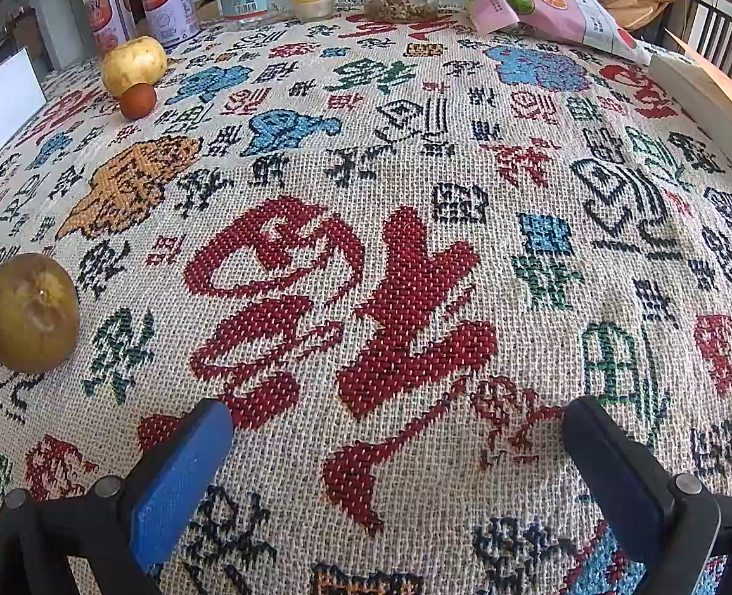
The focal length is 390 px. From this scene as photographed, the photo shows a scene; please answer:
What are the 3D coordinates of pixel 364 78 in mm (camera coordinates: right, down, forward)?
(-3, -151, 241)

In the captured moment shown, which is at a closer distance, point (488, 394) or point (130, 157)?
point (488, 394)

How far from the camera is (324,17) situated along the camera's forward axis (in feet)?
1.146

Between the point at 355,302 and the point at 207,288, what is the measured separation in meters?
0.059

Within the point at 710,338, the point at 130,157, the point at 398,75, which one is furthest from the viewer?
the point at 398,75

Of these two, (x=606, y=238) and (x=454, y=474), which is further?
(x=606, y=238)

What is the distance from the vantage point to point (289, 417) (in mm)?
113

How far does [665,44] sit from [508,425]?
7.870 feet

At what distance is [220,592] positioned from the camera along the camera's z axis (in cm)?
8.2

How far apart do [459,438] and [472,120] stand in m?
0.174

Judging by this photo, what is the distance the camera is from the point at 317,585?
8.3 cm

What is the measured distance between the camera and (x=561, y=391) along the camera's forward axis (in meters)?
0.108

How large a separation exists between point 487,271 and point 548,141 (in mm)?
106

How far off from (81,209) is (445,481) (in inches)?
9.33

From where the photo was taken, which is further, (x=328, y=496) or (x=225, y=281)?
(x=225, y=281)

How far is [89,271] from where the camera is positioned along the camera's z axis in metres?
0.157

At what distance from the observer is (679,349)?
108 millimetres

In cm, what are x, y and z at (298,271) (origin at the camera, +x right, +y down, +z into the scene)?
(-2.5, -0.9, 14.4)

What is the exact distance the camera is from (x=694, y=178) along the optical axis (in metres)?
0.166

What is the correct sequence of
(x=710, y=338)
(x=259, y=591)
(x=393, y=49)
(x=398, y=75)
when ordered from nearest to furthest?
(x=259, y=591), (x=710, y=338), (x=398, y=75), (x=393, y=49)

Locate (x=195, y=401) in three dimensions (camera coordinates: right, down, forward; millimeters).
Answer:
(-57, 34, 118)

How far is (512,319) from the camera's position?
0.409 feet

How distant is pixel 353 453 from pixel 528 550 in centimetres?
5.7
